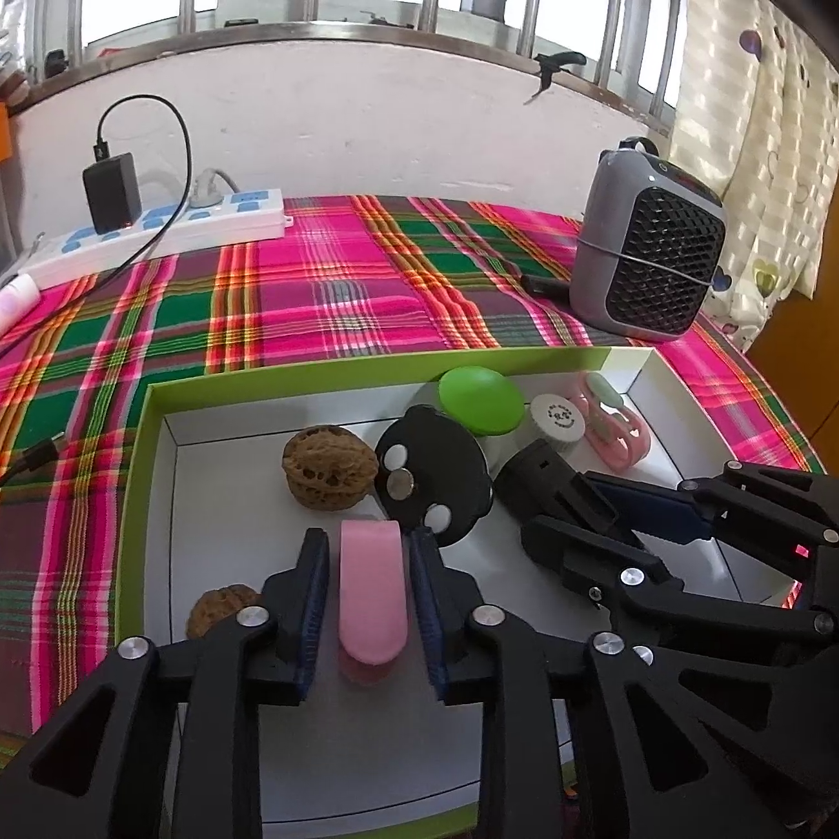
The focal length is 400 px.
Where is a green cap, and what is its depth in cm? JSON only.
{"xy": [484, 400], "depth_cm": 13.8}
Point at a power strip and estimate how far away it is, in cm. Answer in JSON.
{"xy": [247, 217], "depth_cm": 27.0}
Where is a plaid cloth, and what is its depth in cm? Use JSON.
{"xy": [369, 275], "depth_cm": 25.4}
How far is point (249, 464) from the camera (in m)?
0.149
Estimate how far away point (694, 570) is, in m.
0.126
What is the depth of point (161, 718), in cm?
5.6
